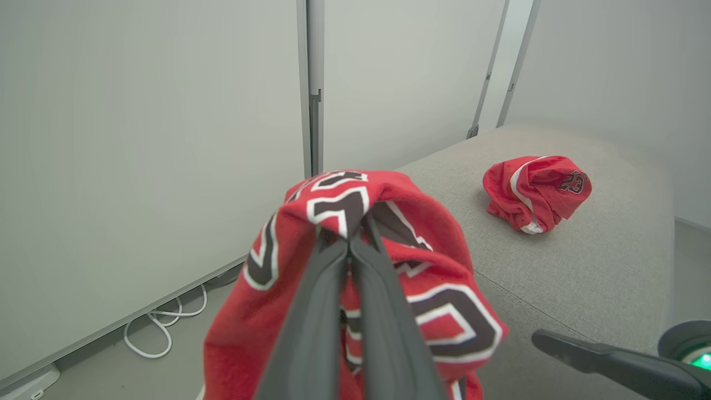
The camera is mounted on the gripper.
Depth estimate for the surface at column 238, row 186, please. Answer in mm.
approx. 670 mm
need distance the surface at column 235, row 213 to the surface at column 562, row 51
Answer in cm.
approx. 139.3 cm
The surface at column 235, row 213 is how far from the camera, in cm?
approx. 69.5 cm
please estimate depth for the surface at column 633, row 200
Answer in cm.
approx. 55.1 cm
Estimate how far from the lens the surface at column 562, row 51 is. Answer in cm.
approx. 109.1 cm
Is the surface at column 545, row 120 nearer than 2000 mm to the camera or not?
yep
